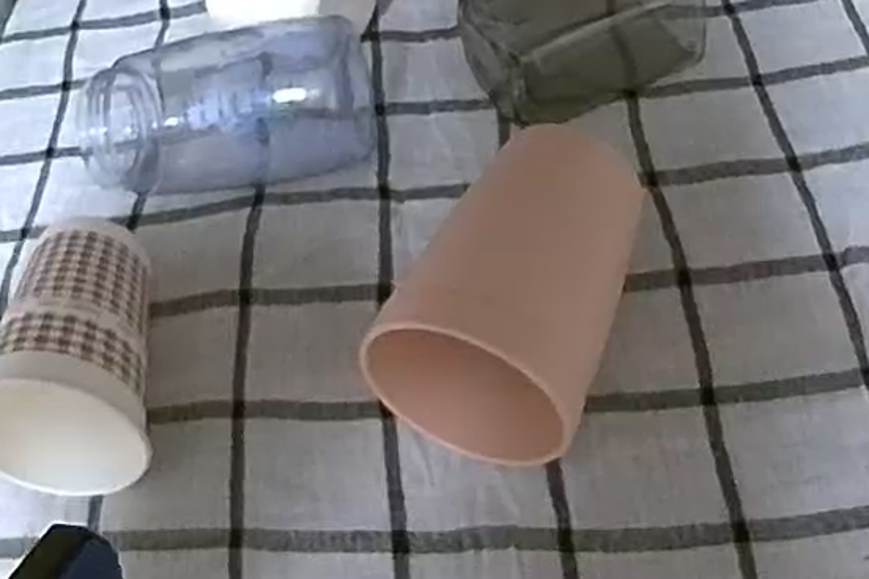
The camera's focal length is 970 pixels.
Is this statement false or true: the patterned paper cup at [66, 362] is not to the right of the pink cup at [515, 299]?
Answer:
true
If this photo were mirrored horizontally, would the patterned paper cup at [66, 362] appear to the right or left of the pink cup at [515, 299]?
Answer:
right
